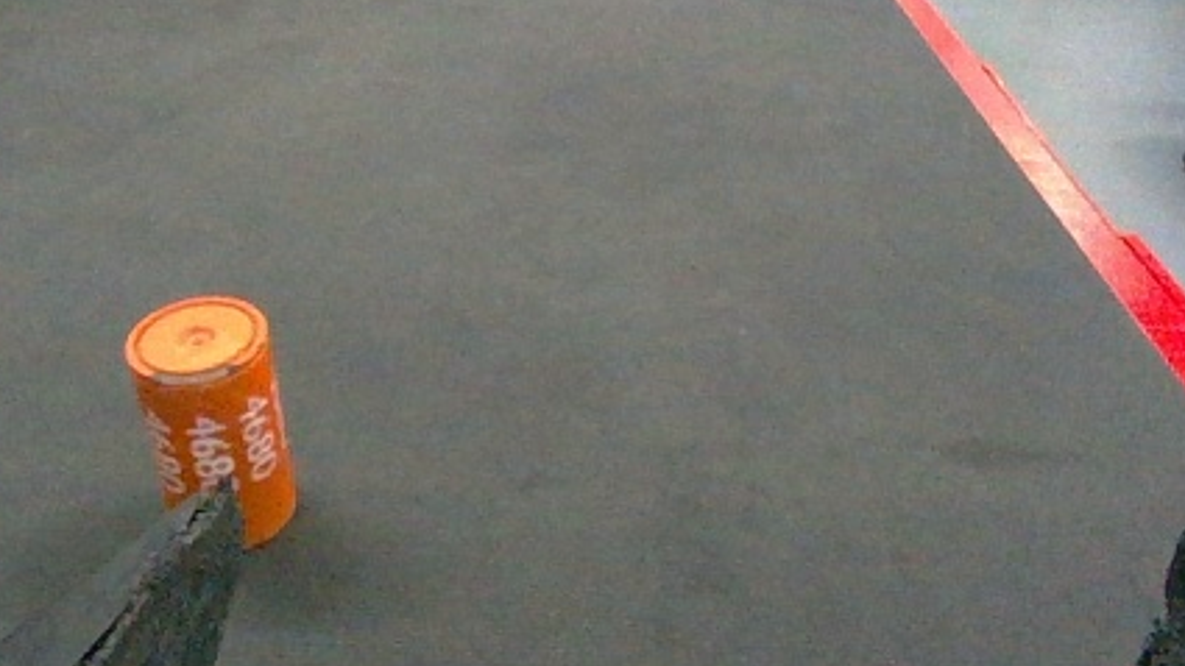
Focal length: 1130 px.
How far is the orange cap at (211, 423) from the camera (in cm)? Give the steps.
Actual size: about 4.2 cm
Edge pixels: (151, 436), (282, 410)
Size in pixels = sqrt((282 - 151)^2 + (436 - 410)^2) = 134 px
Distance = focal length * actual size / size in pixels = 1130 * 4.2 / 134 = 35.4 cm
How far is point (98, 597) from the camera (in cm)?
8.5
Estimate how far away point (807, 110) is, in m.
0.76
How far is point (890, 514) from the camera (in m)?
0.42
